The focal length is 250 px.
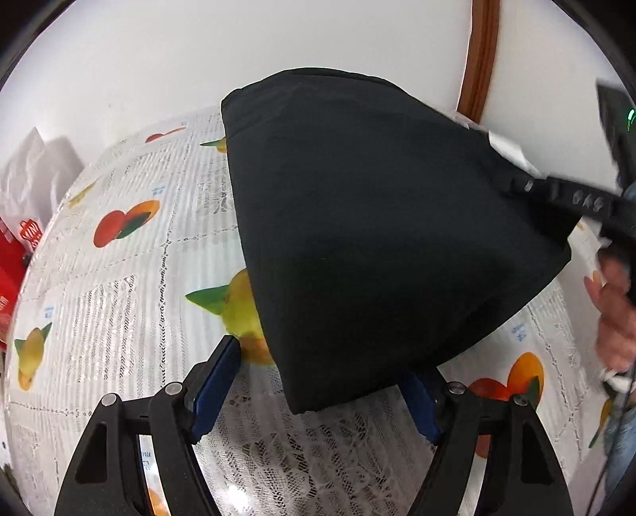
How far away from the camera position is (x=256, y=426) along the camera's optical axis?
0.10 meters

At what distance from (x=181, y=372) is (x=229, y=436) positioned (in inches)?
1.68

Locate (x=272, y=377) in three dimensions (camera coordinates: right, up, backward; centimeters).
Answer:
(-2.0, -4.9, -11.0)

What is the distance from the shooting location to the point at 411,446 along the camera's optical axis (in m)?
0.09

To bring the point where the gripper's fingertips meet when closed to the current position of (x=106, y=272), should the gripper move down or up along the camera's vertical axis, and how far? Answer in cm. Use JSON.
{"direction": "up", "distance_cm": 3.7}

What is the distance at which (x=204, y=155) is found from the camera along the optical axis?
0.796 ft

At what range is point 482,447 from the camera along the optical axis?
81mm

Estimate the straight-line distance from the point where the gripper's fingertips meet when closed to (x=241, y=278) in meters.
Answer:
0.06

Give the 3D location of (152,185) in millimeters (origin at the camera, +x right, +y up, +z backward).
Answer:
(-177, 99, -212)

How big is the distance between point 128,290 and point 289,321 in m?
0.13

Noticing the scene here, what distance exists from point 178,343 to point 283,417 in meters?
0.07

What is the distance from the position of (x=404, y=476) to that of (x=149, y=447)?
12.8 cm

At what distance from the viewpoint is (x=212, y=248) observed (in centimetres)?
15.8

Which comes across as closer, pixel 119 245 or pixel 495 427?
pixel 495 427

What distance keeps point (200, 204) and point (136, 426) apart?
0.582 ft

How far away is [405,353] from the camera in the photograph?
0.09 metres

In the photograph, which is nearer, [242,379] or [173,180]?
[242,379]

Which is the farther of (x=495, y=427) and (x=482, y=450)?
(x=482, y=450)

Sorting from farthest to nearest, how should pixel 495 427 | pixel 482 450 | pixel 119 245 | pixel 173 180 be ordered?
pixel 173 180
pixel 119 245
pixel 482 450
pixel 495 427

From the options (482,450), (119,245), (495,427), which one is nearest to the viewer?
(495,427)

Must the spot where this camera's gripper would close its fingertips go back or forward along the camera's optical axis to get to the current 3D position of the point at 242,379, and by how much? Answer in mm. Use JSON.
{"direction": "back", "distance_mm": 22}

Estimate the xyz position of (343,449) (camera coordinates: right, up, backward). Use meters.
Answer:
(0.013, -0.079, -0.089)

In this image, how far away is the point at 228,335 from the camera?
0.358ft

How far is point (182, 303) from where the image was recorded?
0.13m

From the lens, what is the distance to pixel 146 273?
14.5 cm

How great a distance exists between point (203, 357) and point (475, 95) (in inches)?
31.10

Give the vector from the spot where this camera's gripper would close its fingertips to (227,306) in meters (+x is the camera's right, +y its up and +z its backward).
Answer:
(-0.049, 0.017, -0.002)
